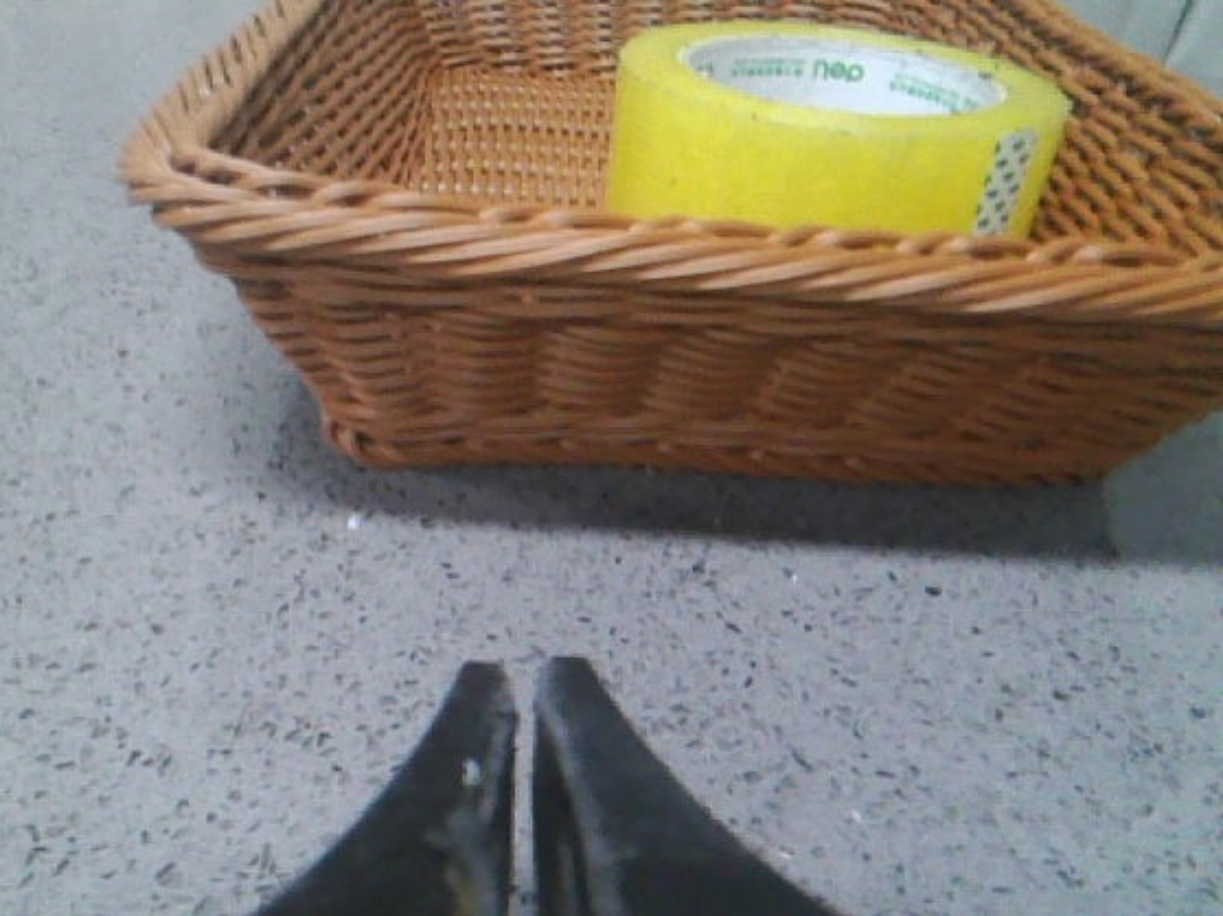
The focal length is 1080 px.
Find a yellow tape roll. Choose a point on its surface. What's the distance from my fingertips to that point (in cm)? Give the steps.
Where the fingertips would meet: pixel (519, 789), depth: about 11.6 cm
Yellow tape roll: pixel (768, 121), depth: about 23.8 cm
Forward = object depth - fingertip depth = 23.8 - 11.6 = 12.2 cm
Right of the fingertips: about 5.4 cm
Down from the fingertips: about -11.2 cm
Straight-line distance = sqrt(forward^2 + right^2 + down^2) = sqrt(12.2^2 + 5.4^2 + (-11.2)^2) = 17.4 cm
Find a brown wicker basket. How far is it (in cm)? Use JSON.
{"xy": [382, 163], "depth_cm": 33.2}
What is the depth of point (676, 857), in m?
0.073
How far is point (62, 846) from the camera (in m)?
0.153
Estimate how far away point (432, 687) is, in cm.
18.2
